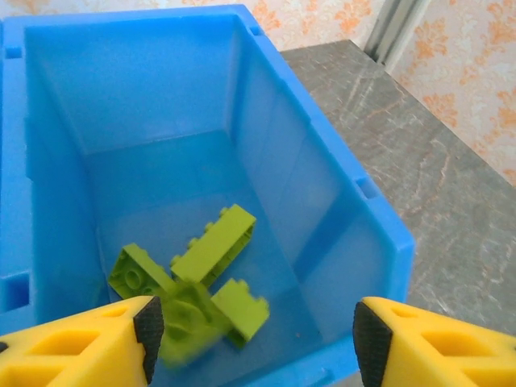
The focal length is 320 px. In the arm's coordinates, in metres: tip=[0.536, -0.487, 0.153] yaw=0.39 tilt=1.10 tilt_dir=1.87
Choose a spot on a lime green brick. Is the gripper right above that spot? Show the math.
Lime green brick: at (246, 310)
Spot straight below the gripper: (223, 371)
Error right in the picture ≈ 0.009 m
Error up in the picture ≈ 0.028 m
Picture right, in the arm's axes = (cos(yaw), sin(yaw)) = (cos(0.39), sin(0.39)) = (0.925, 0.380)
Picture up, in the arm's axes = (-sin(yaw), cos(yaw)) = (-0.380, 0.925)
Move = error right × picture right + error up × picture up = 0.009 × (0.925, 0.380) + 0.028 × (-0.380, 0.925) = (-0.002, 0.029) m
Goal = tip + move = (0.536, -0.487) + (-0.002, 0.029) = (0.534, -0.458) m
Distance to move = √((-0.002)² + 0.029²) = 0.029 m
Lined up (within 0.02 m)? 0.029 ≥ 0.02, so no
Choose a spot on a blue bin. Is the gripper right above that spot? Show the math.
Blue bin: at (149, 120)
Spot straight below the gripper: (223, 371)
Error right in the picture ≈ -0.076 m
Error up in the picture ≈ 0.179 m
Picture right, in the arm's axes = (cos(yaw), sin(yaw)) = (cos(0.39), sin(0.39)) = (0.925, 0.380)
Picture up, in the arm's axes = (-sin(yaw), cos(yaw)) = (-0.380, 0.925)
Move = error right × picture right + error up × picture up = -0.076 × (0.925, 0.380) + 0.179 × (-0.380, 0.925) = (-0.138, 0.137) m
Goal = tip + move = (0.536, -0.487) + (-0.138, 0.137) = (0.398, -0.350) m
Distance to move = √((-0.138)² + 0.137²) = 0.194 m
Lined up (within 0.02 m)? 0.194 ≥ 0.02, so no
